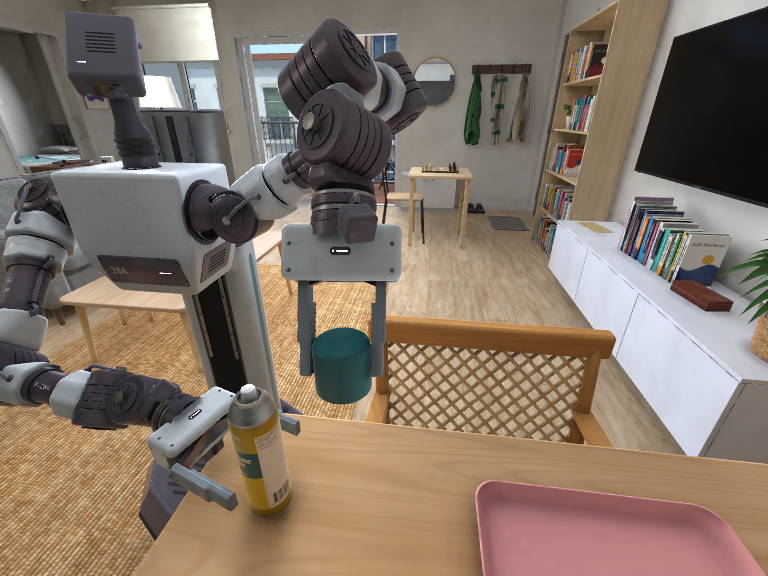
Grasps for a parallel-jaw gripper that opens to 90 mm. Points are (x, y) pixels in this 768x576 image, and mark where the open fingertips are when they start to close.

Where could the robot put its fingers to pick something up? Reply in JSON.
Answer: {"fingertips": [[219, 412], [280, 416]]}

